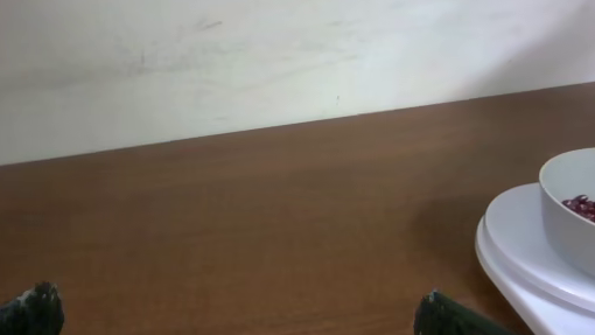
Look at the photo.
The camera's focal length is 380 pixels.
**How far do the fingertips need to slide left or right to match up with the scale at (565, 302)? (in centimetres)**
Probably 20.5 cm right.

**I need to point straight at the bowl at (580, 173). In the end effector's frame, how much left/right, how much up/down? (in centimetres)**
It's 25.6 cm right and 5.2 cm down in the gripper's frame.

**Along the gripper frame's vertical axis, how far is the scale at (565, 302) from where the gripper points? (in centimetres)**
Shift 10.6 cm down.

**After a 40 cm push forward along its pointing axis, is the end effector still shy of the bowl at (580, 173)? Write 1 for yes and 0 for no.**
0

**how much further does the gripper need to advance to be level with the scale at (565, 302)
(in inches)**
Approximately 4.3 in.

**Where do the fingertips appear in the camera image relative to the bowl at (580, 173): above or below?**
In the camera image, the fingertips are below the bowl at (580, 173).

